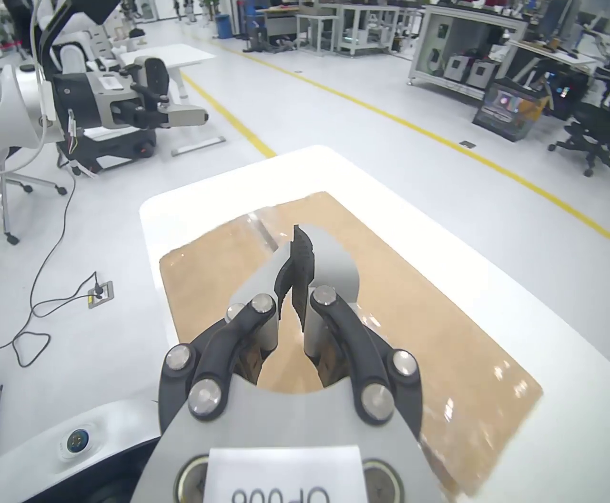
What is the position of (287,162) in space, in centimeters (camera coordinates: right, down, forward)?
(-2.9, -25.0, 68.4)

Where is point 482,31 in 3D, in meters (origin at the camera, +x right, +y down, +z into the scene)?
(2.229, -2.565, 2.379)

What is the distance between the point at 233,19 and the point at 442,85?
4.19 m

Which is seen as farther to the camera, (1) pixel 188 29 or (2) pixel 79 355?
(1) pixel 188 29

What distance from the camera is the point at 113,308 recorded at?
1.03m

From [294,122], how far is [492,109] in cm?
199.6

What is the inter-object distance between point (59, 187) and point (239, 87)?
93.91 inches

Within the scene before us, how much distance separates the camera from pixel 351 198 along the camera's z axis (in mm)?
576

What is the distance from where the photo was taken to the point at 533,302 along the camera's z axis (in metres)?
0.38

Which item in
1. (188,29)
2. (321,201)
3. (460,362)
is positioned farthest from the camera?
(188,29)

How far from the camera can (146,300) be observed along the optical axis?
1059mm

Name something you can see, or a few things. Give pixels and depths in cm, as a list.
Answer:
- tape (262,227): 27.5 cm
- box (405,310): 21.3 cm

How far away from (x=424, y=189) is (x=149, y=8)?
6.39 metres

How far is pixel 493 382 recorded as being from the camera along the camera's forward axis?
0.17 m

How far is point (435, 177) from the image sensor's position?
5.448ft

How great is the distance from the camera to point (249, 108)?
8.130 ft

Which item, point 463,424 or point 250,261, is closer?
point 463,424

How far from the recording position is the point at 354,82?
3.04 m
